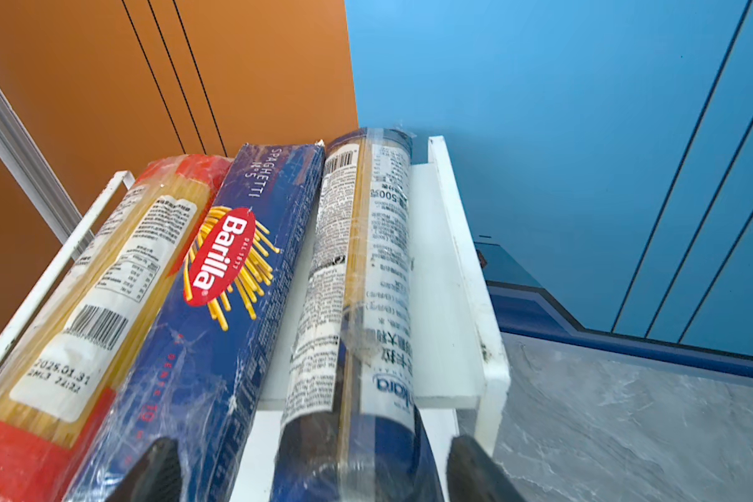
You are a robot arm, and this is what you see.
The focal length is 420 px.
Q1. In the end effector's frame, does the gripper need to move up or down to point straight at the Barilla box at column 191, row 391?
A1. down

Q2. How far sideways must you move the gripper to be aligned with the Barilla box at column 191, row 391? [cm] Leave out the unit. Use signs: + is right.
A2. -5.7

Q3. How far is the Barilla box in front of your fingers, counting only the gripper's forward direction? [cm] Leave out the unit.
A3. 7.6

